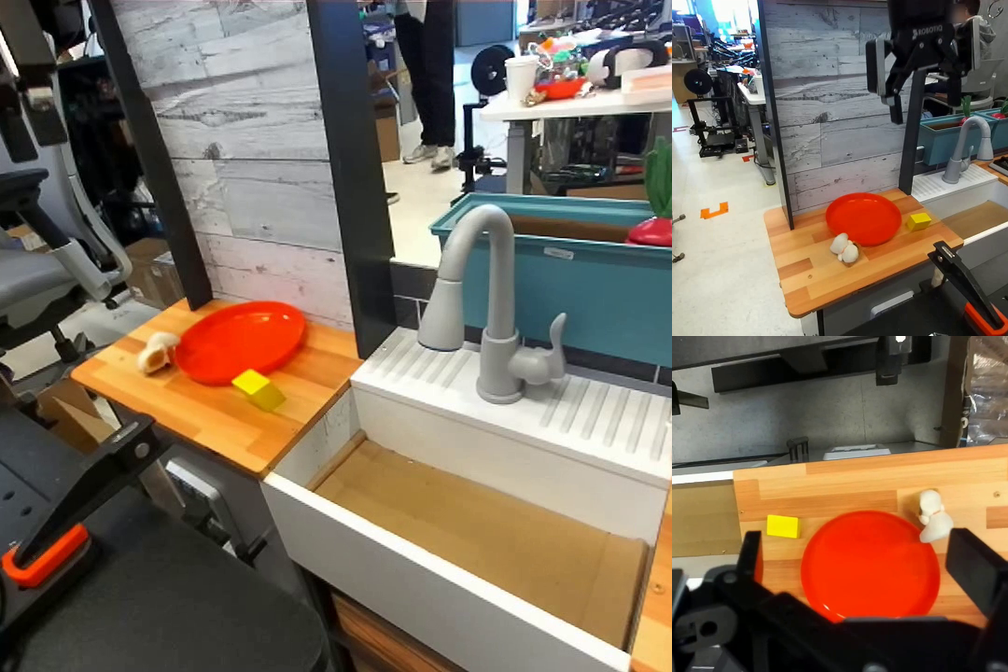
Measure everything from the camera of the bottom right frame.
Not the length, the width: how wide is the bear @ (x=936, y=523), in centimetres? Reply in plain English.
The width of the bear @ (x=936, y=523) is 3.6 centimetres.

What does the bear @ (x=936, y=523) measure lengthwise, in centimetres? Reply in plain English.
The longest measurement of the bear @ (x=936, y=523) is around 6.2 centimetres.

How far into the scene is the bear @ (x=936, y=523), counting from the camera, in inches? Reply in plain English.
The depth of the bear @ (x=936, y=523) is 16.7 inches.

